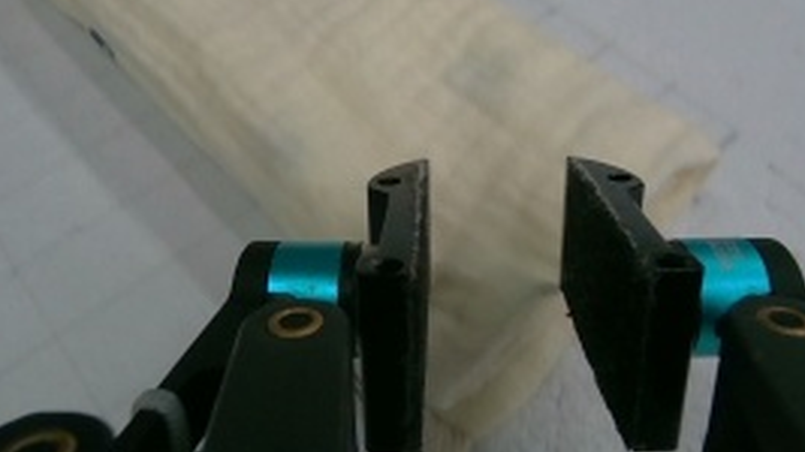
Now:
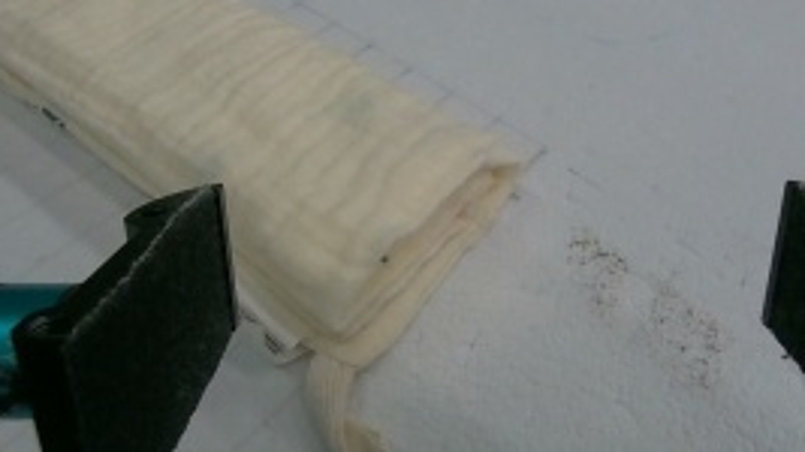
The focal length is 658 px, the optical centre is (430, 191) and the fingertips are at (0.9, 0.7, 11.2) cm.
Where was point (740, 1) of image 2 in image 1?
out of view
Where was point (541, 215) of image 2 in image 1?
[730, 228]
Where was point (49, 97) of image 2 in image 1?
[96, 18]
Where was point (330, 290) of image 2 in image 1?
[454, 333]
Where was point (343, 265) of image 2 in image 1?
[472, 298]
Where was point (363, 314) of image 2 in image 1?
[494, 364]
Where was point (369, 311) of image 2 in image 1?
[502, 360]
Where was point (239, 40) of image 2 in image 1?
out of view
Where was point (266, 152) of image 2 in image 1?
[362, 138]
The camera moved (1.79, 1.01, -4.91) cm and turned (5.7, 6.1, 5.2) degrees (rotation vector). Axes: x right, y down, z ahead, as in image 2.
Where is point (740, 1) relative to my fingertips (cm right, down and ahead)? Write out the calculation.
Match in image 1: out of view, so can't triangulate
Depth ≈ 27.5 cm
Right of the camera ≈ 13.1 cm
Down from the camera ≈ -8.0 cm
From the fingertips = (right, down, depth) − fingertips = (13.1, -8.0, 27.5) − (0.9, 0.7, 11.2) = (12.2, -8.7, 16.3) cm
Between the fingers? no
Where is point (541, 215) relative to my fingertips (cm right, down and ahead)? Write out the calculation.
Match in image 1: (730, 228)
Lens distortion: small
With the camera's turn undone = (730, 228) rotated by (-5.7, -6.1, -5.2) degrees = (656, 268)
Disparity in x = 656 − 541 = 115 px
Pixels from centre = 656 − 430 = 226 px
Depth = (focal length × move right − pixels from centre × move ahead) ÷ disparity = (658 × 1.79 − 226 × (-4.91)) ÷ 115 = (1177.82 − (-1109.66)) ÷ 115 = 2287.48 ÷ 115 = 19.9 cm
Right of the camera = (x − centre x) × depth ÷ focal length = (541 − 430) × 19.9 ÷ 658 = 3.4 cm
Down from the camera = (y − centre y) × depth ÷ focal length = (215 − 191) × 19.9 ÷ 658 = 0.7 cm
From the fingertips = (right, down, depth) − fingertips = (3.4, 0.7, 19.9) − (0.9, 0.7, 11.2) = (2.5, 0.0, 8.7) cm
Between the fingers? no
